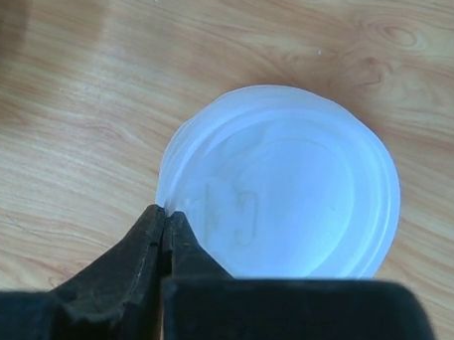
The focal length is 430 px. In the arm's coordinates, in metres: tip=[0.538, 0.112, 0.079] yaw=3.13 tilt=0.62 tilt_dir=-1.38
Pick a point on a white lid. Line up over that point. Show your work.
White lid: pixel (278, 172)
Where the gripper would land: (188, 170)
Offset right in the image ~ 0.040 m
Offset up in the image ~ 0.010 m
Image right, in the arm's axes = (cos(yaw), sin(yaw)) = (cos(3.13), sin(3.13)) = (-1.000, 0.012)
Image up, in the arm's axes = (-sin(yaw), cos(yaw)) = (-0.012, -1.000)
Move = offset right * image right + offset up * image up = 0.040 * (-1.000, 0.012) + 0.010 * (-0.012, -1.000) = (-0.040, -0.010) m
New position = tip + move = (0.538, 0.112) + (-0.040, -0.010) = (0.498, 0.102) m
Distance to move = sqrt((-0.040)**2 + (-0.010)**2) = 0.041 m
Lined up already (within 0.02 m)? 0.041 >= 0.02, so no
